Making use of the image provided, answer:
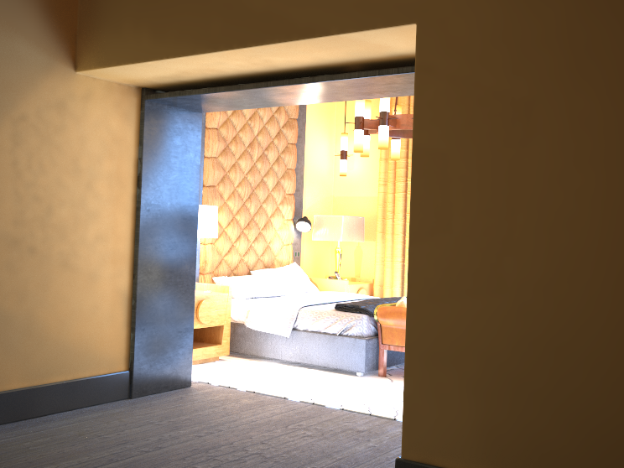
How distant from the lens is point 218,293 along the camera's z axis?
270 inches

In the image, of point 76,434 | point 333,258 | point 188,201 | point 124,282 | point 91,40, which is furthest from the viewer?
point 333,258

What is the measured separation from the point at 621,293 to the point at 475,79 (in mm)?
1102

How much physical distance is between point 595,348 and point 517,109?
1033 mm

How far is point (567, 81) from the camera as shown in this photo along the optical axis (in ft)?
9.85

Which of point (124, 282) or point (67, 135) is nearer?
point (67, 135)

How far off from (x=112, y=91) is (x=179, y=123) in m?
0.61

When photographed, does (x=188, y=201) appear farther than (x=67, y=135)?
Yes

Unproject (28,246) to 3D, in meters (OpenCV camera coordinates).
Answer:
(-1.74, 0.07, 4.64)

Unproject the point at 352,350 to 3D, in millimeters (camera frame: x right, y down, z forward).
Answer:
(347, 986, 6332)

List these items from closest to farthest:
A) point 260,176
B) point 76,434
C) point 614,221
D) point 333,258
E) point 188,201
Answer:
point 614,221
point 76,434
point 188,201
point 260,176
point 333,258

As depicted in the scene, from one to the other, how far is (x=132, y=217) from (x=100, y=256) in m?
0.38

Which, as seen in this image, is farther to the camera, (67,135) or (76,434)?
(67,135)

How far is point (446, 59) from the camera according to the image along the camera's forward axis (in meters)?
3.32

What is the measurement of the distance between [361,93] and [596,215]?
6.95ft

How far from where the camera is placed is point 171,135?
5509 mm

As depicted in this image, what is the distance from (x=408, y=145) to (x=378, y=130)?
2.13m

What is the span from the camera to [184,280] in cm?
567

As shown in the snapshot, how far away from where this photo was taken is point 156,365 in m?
5.46

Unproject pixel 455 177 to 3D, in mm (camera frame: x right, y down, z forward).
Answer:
(640, -252, 3284)

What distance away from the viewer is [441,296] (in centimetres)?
331

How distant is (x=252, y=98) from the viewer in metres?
5.04

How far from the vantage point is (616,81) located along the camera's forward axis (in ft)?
9.48
